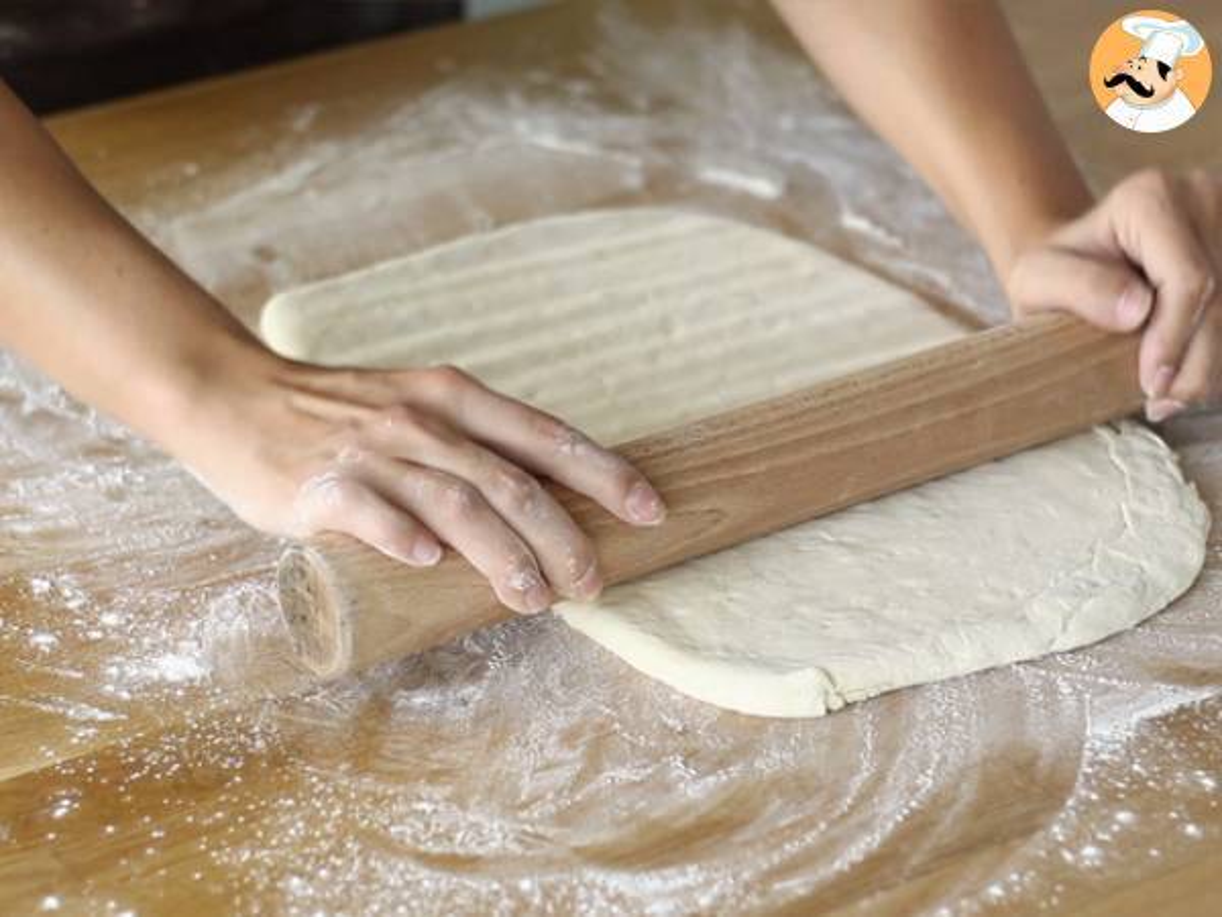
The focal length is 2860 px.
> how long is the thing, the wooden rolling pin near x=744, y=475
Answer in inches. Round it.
14 in.
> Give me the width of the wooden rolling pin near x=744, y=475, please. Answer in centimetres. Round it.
5 cm.
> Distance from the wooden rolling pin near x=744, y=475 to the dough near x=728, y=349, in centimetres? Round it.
17 cm.
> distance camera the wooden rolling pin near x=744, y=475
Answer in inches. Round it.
44 in.
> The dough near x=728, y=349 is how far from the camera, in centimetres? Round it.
128 cm.
